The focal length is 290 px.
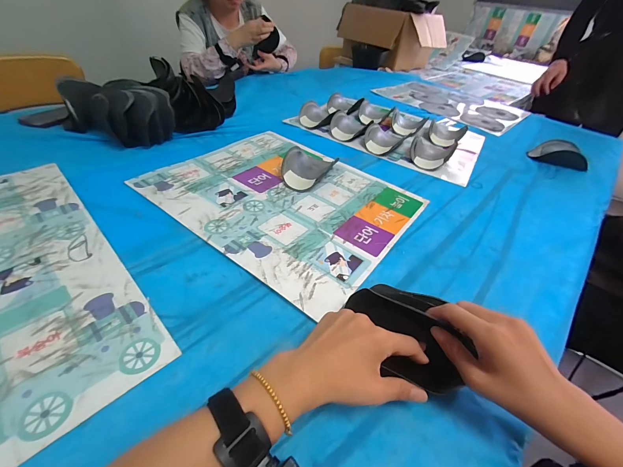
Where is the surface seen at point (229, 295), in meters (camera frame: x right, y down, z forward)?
(-0.111, 0.084, 0.393)

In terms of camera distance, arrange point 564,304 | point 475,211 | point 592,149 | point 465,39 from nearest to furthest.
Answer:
point 564,304, point 475,211, point 592,149, point 465,39

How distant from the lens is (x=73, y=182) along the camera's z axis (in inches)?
21.32

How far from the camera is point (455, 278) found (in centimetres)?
45.0

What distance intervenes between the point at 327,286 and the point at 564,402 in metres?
0.260

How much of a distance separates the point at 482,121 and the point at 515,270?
828mm

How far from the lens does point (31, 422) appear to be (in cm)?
26.8

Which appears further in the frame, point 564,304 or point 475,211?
point 475,211

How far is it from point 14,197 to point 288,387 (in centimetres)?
58.1

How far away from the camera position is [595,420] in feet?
0.775

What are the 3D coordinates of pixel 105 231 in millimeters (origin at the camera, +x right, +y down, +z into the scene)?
(-323, -3, 452)

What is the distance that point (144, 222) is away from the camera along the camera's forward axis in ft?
1.565

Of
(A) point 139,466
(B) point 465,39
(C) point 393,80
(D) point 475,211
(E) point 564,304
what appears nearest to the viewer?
(A) point 139,466

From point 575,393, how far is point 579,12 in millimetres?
2037

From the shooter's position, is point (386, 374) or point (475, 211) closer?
point (386, 374)

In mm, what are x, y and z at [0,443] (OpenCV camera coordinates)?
(-274, 185, 255)

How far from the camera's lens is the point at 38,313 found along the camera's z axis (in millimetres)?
347

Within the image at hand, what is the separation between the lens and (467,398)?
313 millimetres

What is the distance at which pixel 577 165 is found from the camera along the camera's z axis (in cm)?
81.9

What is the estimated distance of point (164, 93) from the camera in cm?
69.3

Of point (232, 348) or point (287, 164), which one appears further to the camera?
point (287, 164)

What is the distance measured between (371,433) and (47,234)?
0.520 m

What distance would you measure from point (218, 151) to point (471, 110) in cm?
105.2
